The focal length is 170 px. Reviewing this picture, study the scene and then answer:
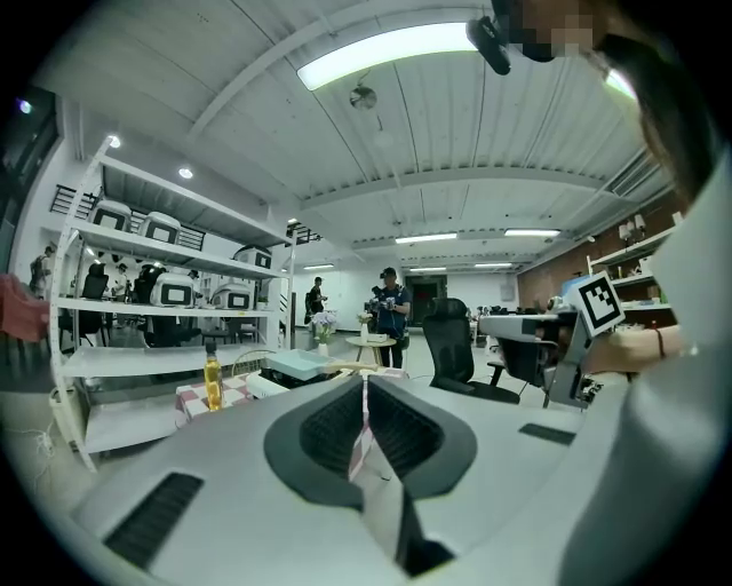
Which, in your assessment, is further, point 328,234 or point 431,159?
point 328,234

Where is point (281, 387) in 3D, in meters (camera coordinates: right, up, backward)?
(-0.238, -0.276, -0.434)

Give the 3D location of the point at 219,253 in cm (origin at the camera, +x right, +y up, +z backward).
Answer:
(-397.2, 105.3, -384.8)

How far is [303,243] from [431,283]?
408.4cm

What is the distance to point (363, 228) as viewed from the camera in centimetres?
374.5

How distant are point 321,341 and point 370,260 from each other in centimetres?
436.3

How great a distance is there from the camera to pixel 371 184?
7.398 ft

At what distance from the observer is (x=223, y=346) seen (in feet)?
4.984

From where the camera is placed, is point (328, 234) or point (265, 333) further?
point (328, 234)

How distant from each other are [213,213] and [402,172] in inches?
88.58

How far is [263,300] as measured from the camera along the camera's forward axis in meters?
1.830

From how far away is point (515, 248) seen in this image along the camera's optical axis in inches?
157.49

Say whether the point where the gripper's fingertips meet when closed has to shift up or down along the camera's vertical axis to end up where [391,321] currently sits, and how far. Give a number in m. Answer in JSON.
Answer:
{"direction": "down", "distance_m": 0.331}

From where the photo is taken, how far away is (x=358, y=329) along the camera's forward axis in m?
5.031

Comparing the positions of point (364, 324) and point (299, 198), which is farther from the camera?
point (299, 198)

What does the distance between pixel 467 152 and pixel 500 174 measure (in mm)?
537

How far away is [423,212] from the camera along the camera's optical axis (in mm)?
2995

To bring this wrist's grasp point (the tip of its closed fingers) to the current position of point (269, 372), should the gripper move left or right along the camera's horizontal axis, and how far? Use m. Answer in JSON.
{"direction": "left", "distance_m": 0.321}

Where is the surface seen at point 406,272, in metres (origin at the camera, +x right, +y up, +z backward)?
(1.302, 0.590, -5.238)

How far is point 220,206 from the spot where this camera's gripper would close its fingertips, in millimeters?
1717

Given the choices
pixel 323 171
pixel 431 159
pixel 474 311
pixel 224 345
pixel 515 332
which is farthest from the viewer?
pixel 474 311

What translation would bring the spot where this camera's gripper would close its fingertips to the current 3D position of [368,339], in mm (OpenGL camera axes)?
(41, -477, -1779)

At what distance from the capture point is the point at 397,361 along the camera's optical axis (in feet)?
7.464

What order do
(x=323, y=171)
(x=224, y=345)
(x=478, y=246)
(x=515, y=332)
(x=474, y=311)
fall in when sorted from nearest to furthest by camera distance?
(x=515, y=332) < (x=224, y=345) < (x=323, y=171) < (x=478, y=246) < (x=474, y=311)

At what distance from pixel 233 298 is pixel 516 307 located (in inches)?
265.71

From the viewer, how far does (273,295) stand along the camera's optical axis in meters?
2.114

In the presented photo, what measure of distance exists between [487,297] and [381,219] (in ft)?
13.450
